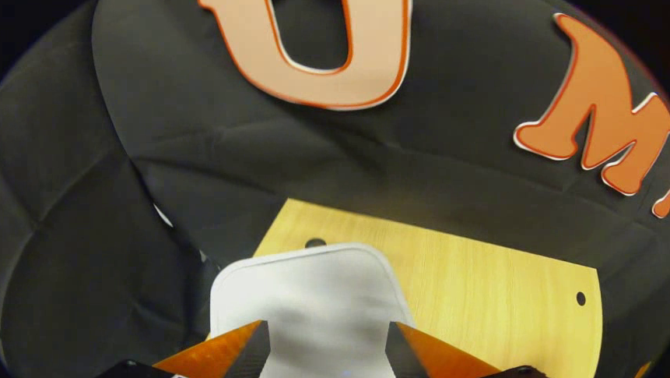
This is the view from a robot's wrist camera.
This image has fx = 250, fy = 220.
* **pixel <153, 179> vs pixel <203, 376> nearer:** pixel <203, 376>
* **camera depth of pixel <443, 276>:** 22.0 inches
* **sensor-to-pixel <131, 325> distance:** 16.8 inches
* **pixel <313, 65> range from camera:** 13.2 inches
* **sensor-to-pixel <288, 216> distance:** 27.6 inches
